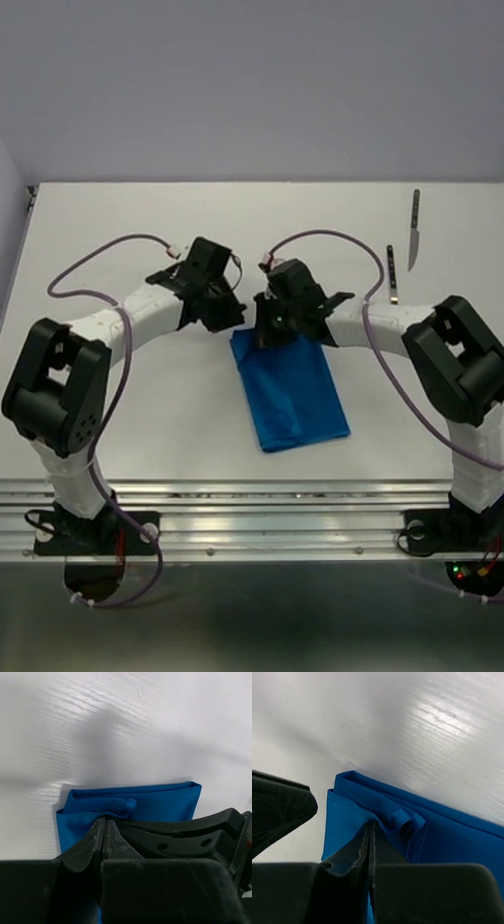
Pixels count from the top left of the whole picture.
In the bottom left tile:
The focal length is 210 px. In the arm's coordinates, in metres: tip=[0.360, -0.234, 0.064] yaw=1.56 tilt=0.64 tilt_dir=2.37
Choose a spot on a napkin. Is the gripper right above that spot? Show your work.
Napkin: pixel (164, 802)
Spot straight below the gripper: (83, 799)
Error right in the picture ≈ 0.099 m
Error up in the picture ≈ -0.027 m
Picture right, in the arm's axes = (cos(yaw), sin(yaw)) = (cos(1.56), sin(1.56)) = (0.011, 1.000)
Picture up, in the arm's axes = (-sin(yaw), cos(yaw)) = (-1.000, 0.011)
Move = error right × picture right + error up × picture up = 0.099 × (0.011, 1.000) + (-0.027) × (-1.000, 0.011) = (0.028, 0.099) m
Target = tip + move = (0.360, -0.234) + (0.028, 0.099) = (0.388, -0.135) m
Length of the move = √(0.028² + 0.099²) = 0.103 m
Lined up (within 0.02 m)? 0.103 ≥ 0.02, so no
